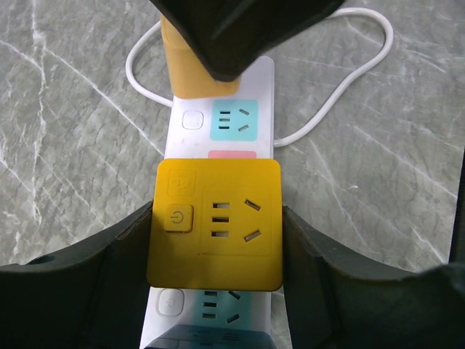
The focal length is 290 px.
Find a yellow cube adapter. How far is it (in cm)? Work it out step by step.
Pixel: (216, 235)
Edge pixels: (214, 289), (216, 159)
Size in pixels = √((216 − 214)² + (289 − 159)²) = 130 px
Physical size ≈ 5.6 cm
Depth = focal length × physical size / size in pixels = 290 × 5.6 / 130 = 12.5 cm
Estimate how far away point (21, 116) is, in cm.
27.3
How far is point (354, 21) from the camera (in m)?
0.283
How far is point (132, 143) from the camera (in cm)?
25.2
